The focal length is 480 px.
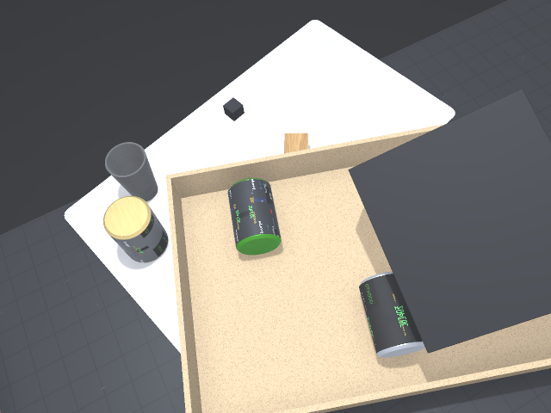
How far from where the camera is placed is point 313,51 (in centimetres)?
100.3

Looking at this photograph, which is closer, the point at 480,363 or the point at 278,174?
the point at 480,363

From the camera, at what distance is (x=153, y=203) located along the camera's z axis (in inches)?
33.98

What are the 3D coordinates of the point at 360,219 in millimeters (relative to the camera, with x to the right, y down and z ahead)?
(145, 23, 821)

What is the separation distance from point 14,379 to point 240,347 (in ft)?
1.162

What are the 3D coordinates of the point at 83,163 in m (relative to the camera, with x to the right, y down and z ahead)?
(-0.824, -0.186, 2.052)

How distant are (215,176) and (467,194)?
408 mm

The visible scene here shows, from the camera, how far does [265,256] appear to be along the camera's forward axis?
80.1 cm

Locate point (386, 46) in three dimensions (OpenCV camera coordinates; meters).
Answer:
(0.518, -0.752, 2.245)

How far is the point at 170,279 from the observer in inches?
31.37

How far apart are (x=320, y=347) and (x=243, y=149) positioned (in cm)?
38.9

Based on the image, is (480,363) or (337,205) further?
(337,205)

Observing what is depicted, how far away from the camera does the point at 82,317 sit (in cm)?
77.9

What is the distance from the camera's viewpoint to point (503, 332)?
723 mm

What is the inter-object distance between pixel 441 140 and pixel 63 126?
6.380 feet

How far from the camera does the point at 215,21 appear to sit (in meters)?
2.386

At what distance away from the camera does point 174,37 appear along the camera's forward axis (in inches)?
92.64

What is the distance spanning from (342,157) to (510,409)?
460mm

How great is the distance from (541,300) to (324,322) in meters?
0.307

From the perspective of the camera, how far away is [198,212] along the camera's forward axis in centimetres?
84.6

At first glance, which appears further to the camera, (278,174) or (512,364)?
(278,174)
